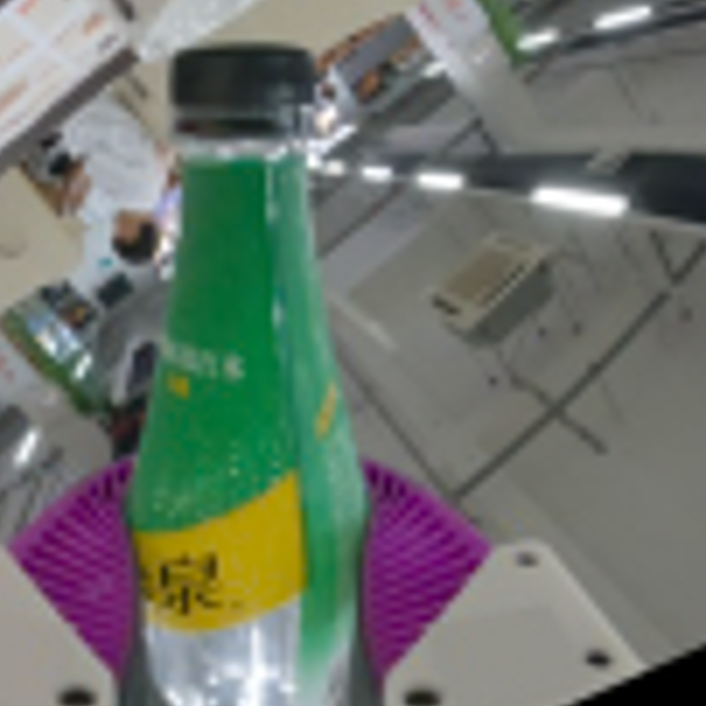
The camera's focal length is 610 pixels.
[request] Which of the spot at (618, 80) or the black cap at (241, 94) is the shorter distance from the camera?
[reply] The black cap at (241, 94).
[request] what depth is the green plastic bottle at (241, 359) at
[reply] 11 cm.
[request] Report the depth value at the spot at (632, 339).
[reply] 381 cm.
